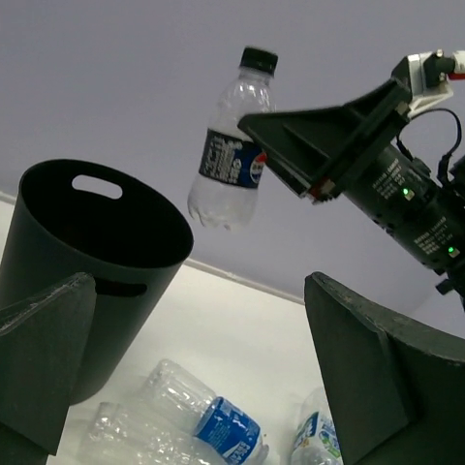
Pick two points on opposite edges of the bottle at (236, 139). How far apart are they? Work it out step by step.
Real size: about 15.0 cm
Opposite edges: (215, 225), (259, 50)
Size in pixels = sqrt((259 - 215)^2 + (225 - 50)^2) = 180 px
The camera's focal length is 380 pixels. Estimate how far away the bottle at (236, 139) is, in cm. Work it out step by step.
Depth = focal length * real size / size in pixels = 380 * 15.0 / 180 = 31.7 cm
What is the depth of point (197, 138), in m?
0.732
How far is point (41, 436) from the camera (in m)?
0.104
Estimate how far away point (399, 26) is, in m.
0.656
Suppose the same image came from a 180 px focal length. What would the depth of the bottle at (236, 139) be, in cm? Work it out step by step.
Depth = focal length * real size / size in pixels = 180 * 15.0 / 180 = 15.0 cm
